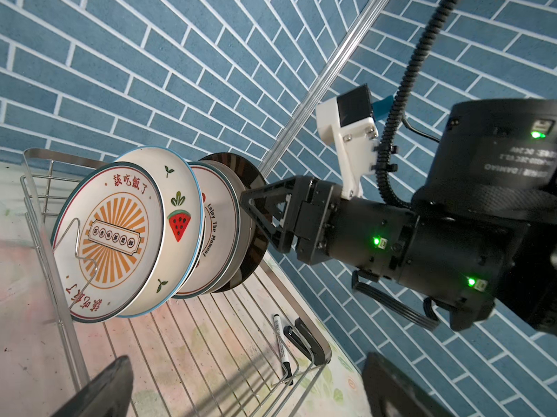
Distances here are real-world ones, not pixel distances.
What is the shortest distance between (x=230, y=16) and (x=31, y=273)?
541 millimetres

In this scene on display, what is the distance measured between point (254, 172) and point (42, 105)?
0.378 meters

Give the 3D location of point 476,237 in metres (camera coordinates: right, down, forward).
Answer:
(0.128, 0.019, 0.174)

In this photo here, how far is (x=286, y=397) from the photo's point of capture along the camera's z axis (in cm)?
37.7

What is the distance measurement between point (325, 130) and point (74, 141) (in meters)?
0.491

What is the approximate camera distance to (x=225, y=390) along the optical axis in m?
0.318

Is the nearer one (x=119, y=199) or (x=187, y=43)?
(x=119, y=199)

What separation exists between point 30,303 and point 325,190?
13.89 inches

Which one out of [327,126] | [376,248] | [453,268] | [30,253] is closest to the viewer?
[453,268]

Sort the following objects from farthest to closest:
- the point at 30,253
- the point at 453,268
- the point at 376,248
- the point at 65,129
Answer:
the point at 65,129
the point at 30,253
the point at 376,248
the point at 453,268

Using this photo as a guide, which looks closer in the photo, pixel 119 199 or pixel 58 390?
pixel 58 390

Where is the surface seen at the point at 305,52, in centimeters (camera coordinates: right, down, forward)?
(6.3, -39.0, 68.3)

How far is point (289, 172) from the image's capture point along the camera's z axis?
83.5 cm

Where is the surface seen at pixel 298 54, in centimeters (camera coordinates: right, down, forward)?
(4.4, -37.9, 67.3)

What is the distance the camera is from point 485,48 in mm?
615

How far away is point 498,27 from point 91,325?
0.925 metres

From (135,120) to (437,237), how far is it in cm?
55.0

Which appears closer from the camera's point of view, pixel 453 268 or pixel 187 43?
pixel 453 268

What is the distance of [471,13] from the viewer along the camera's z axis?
2.085 ft

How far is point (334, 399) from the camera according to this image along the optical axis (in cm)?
46.1

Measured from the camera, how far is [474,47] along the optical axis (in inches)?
24.60

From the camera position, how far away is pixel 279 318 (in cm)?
51.9

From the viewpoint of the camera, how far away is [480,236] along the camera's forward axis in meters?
0.174
